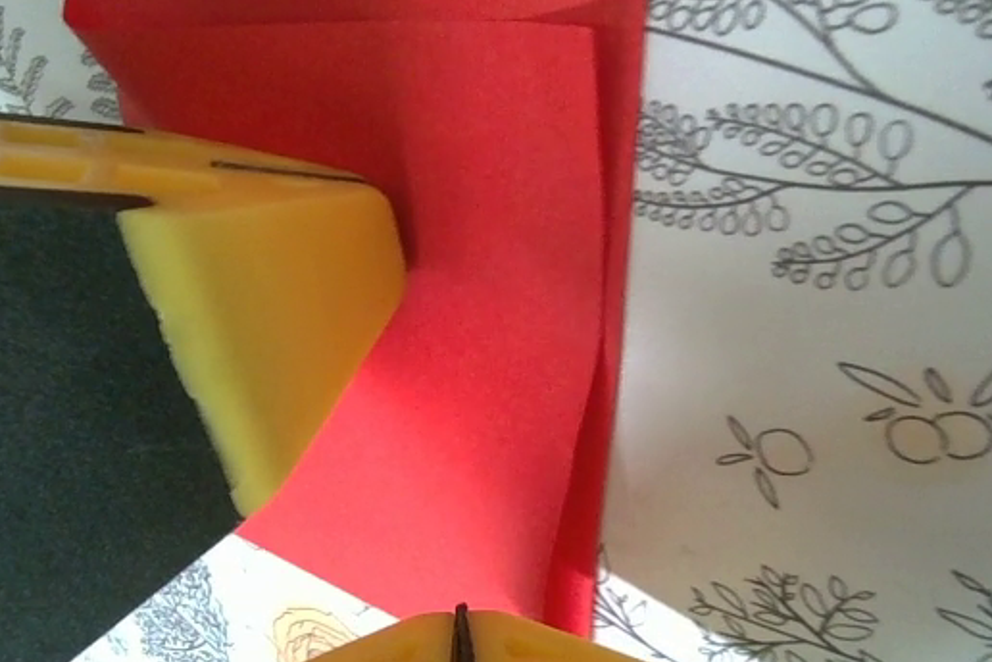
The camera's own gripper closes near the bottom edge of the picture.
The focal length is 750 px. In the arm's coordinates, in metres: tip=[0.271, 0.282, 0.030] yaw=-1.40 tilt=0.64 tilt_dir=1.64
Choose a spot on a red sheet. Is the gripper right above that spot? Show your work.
Red sheet: at (439, 49)
Spot straight below the gripper: (537, 566)
Offset right in the image ~ -0.014 m
Offset up in the image ~ 0.068 m
Image right, in the arm's axes = (cos(yaw), sin(yaw)) = (cos(-1.40), sin(-1.40)) = (0.170, -0.985)
Image up, in the arm's axes = (-sin(yaw), cos(yaw)) = (0.985, 0.170)
Move = offset right * image right + offset up * image up = -0.014 * (0.170, -0.985) + 0.068 * (0.985, 0.170) = (0.065, 0.025) m
Goal = tip + move = (0.271, 0.282) + (0.065, 0.025) = (0.336, 0.307) m
Length of the move = sqrt(0.065**2 + 0.025**2) = 0.070 m
Lined up (within 0.02 m)? 0.070 >= 0.02, so no
